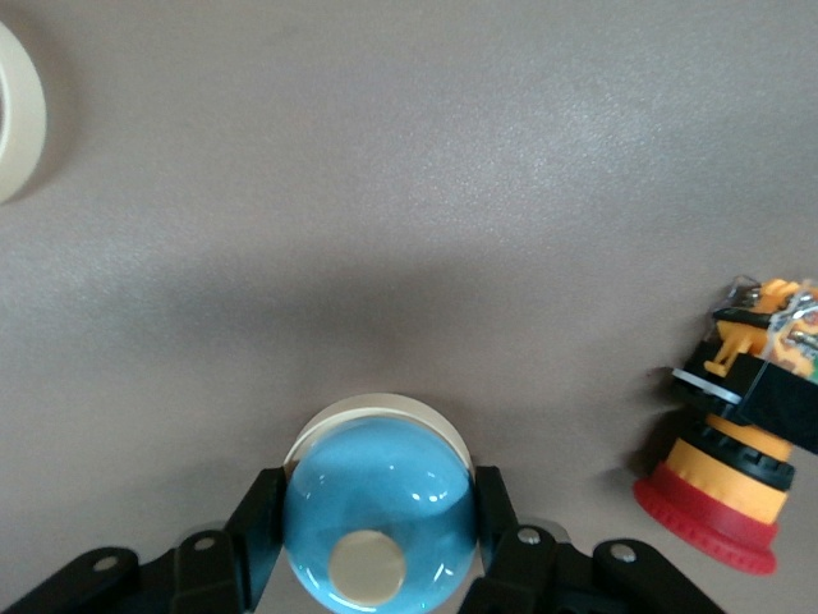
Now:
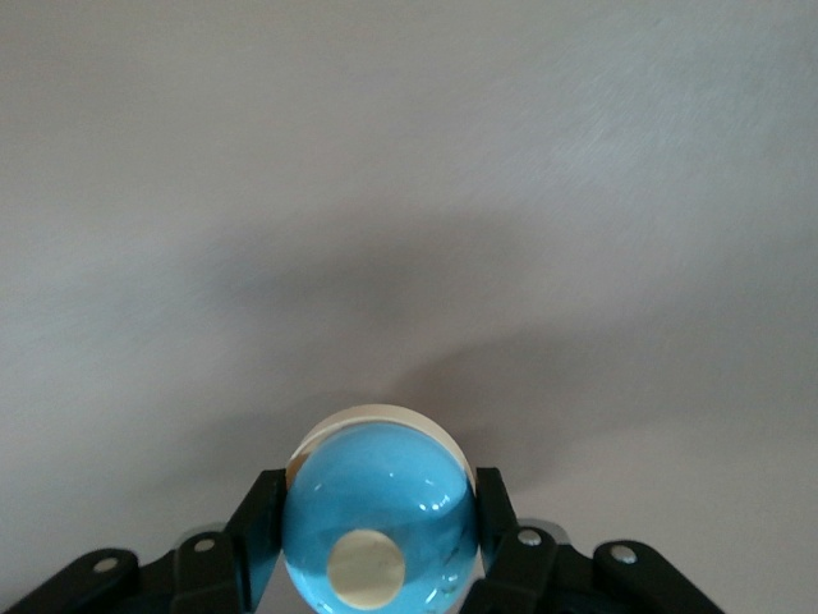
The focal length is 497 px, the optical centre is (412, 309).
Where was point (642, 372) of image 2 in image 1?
[115, 186]
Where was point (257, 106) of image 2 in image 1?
out of view
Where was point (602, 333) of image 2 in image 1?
[63, 131]
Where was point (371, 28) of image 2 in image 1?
out of view
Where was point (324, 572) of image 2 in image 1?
moved
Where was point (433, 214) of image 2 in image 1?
out of view
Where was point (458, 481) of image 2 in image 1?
moved
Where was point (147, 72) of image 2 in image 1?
out of view
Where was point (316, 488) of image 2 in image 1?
moved
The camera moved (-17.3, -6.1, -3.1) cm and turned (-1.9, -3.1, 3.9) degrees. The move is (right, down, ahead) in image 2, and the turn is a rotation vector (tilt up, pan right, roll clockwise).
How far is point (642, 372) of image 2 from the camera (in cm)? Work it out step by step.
In image 1: (115, 186)
Lens distortion: small
Without the rotation = (115, 186) rotated by (1.9, 3.1, -3.9) degrees = (140, 192)
Disparity in x = 140 - 642 = -502 px
Pixels from centre = 140 - 412 = -272 px
Depth = (focal length · move right - pixels from centre · move ahead) / disparity = (497 · (-17.3) - (-272) · (-3.1)) / (-502) = (-8598.1 - 843.2) / (-502) = -9441.3 / (-502) = 18.8 cm
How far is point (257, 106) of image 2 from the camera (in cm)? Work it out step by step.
In image 1: out of view, so can't triangulate
Depth ≈ 18.0 cm
